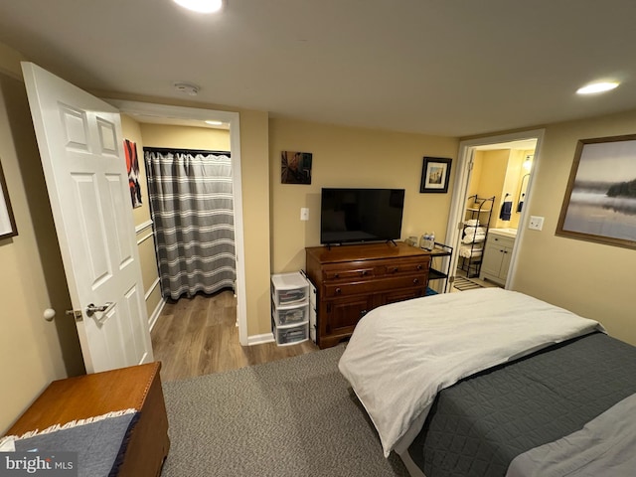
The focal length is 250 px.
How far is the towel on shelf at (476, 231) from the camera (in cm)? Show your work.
Edge pixels: (463, 231), (485, 230)
Actual size ≈ 35.9 cm
Size in the image = √((485 - 463)² + (231 - 230)²) = 22 px
Depth = focal length × actual size / size in the image = 250 × 35.9 / 22 = 408.0 cm
